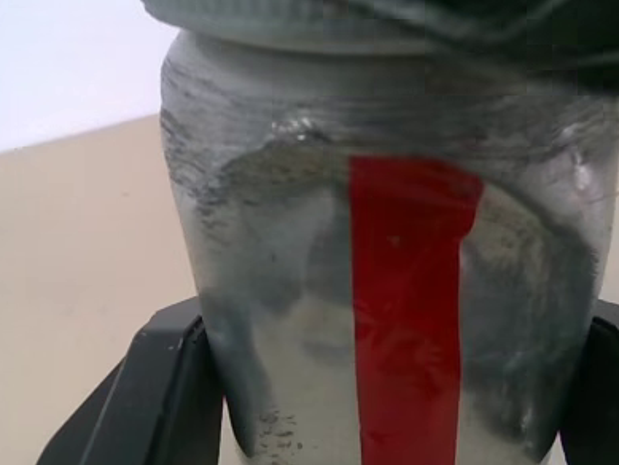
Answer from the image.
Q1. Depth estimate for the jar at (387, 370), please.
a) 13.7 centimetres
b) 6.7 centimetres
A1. b

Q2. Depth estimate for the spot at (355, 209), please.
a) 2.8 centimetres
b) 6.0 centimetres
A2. b

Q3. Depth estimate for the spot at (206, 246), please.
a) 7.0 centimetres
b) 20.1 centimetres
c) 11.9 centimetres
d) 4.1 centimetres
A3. a

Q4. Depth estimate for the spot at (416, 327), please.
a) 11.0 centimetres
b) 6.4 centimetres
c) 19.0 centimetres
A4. b

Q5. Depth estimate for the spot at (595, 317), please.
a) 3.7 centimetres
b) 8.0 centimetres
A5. b

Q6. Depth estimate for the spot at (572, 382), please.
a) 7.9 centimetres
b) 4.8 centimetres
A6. a

